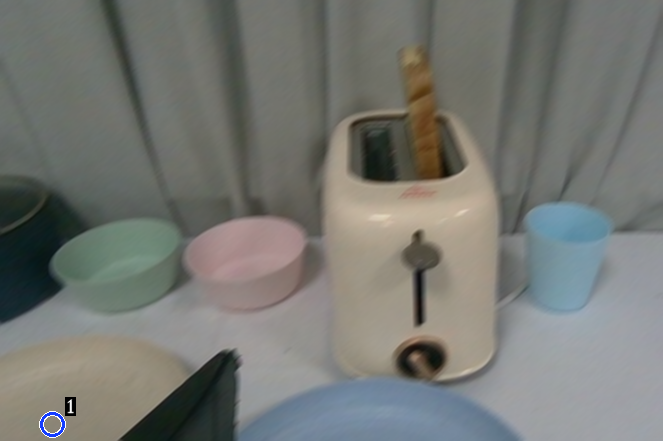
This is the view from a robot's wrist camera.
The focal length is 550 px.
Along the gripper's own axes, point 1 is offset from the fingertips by 27 centimeters left, 27 centimeters down and 21 centimeters forward.
